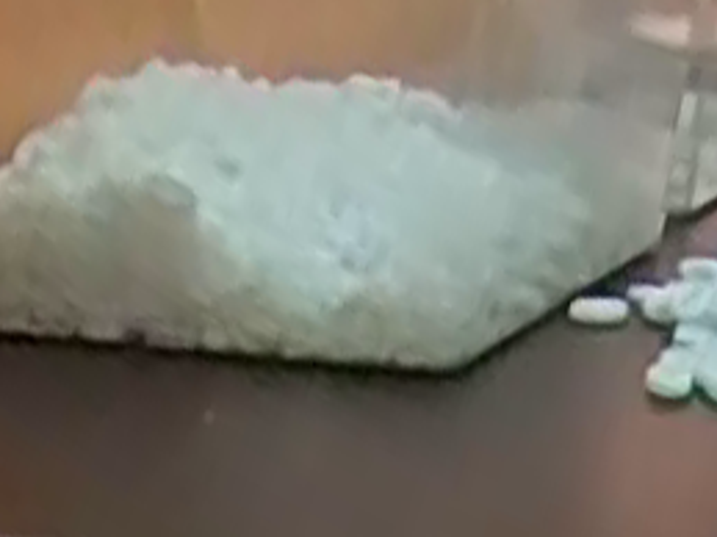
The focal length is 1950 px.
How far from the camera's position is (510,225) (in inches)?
33.58

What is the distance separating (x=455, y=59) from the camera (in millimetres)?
1053

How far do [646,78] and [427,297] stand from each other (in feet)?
1.065

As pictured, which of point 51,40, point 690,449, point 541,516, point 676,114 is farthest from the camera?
point 676,114

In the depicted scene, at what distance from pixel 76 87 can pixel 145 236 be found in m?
0.151

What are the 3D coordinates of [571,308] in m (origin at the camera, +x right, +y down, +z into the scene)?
(0.083, 0.016, 0.759)

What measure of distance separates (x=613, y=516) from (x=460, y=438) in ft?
0.203

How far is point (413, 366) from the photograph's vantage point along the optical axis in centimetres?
69.7

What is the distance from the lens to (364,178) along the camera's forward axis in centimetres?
81.1

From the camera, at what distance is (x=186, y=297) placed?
2.369ft

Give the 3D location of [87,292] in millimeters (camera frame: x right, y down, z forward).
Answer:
(-104, 9, 747)

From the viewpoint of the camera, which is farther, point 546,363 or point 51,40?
point 51,40

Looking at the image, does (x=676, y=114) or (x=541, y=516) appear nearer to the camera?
(x=541, y=516)

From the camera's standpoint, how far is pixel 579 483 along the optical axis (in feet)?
2.303

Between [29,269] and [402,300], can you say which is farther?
[29,269]

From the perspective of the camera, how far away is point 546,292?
30.15 inches

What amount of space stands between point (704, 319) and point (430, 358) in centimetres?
10.3

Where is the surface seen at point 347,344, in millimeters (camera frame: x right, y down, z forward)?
(-4, 27, 698)

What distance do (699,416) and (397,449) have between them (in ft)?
0.397

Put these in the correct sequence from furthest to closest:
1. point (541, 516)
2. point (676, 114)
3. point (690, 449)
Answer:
point (676, 114) → point (541, 516) → point (690, 449)

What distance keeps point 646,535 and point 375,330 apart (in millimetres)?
123

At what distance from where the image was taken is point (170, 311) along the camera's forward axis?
0.731 metres

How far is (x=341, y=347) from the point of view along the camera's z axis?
0.702 metres
